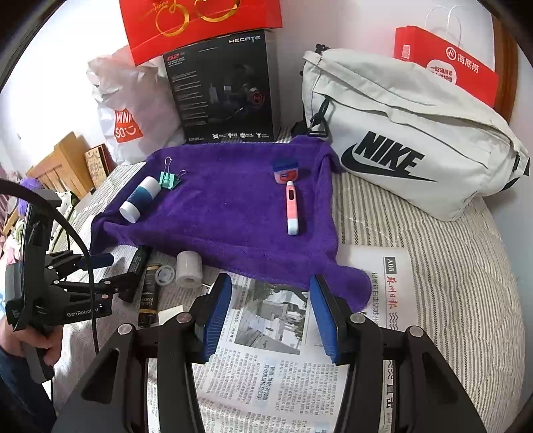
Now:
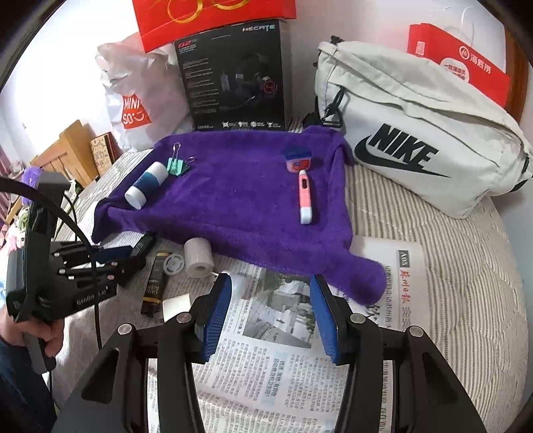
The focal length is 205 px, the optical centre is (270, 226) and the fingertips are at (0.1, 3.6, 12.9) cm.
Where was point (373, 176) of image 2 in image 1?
[360, 183]
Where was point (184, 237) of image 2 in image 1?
[176, 250]
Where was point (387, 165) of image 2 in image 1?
[374, 172]
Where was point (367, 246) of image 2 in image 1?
[353, 254]
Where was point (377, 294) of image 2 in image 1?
[362, 301]
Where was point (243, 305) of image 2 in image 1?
[234, 315]
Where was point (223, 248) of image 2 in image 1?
[213, 261]
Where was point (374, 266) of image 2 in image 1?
[359, 274]
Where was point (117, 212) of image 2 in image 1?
[112, 226]
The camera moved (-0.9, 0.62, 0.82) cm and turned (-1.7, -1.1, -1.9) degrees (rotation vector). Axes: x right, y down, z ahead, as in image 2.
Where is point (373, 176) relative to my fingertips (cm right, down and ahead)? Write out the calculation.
In image 1: (360, 183)
Lens distortion: too large to triangulate
Depth by eye ≈ 28.2 cm
Right of the camera ≈ 15.8 cm
Down from the camera ≈ -7.8 cm
From the fingertips = (right, down, depth) - fingertips = (15.8, -7.8, 28.2) - (0.1, 3.6, 12.9) = (15.7, -11.4, 15.3) cm
Would closing now pinch that exact spot? no
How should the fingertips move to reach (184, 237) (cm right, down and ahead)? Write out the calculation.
In image 1: (176, 250)
Lens distortion: small
Without the rotation = (176, 250) rotated by (1.7, 1.1, 1.9) degrees = (180, 241)
Parallax in x = 180 - 184 = -4 px, too small to triangulate
Depth by eye ≈ 21.1 cm
Right of the camera ≈ -9.5 cm
Down from the camera ≈ 1.2 cm
From the fingertips = (right, down, depth) - fingertips = (-9.5, 1.2, 21.1) - (0.1, 3.6, 12.9) = (-9.6, -2.4, 8.2) cm
Would closing now pinch that exact spot? no
